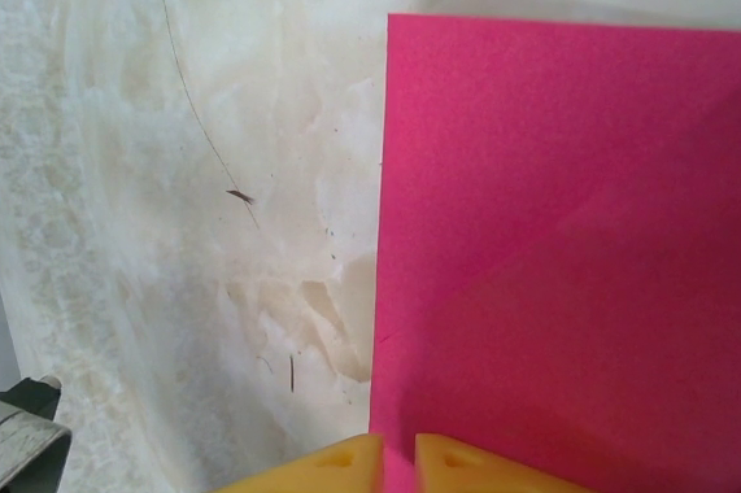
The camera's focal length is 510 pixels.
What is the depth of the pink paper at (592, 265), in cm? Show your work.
True size ≈ 5.8 cm
Opposite edges: (592, 26), (592, 487)
Size in pixels = 487 − 26 = 461 px
Depth = focal length × true size ÷ size in pixels = 510 × 5.8 ÷ 461 = 6.4 cm
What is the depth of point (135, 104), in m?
0.154
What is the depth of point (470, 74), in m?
0.069
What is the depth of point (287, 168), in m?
0.105
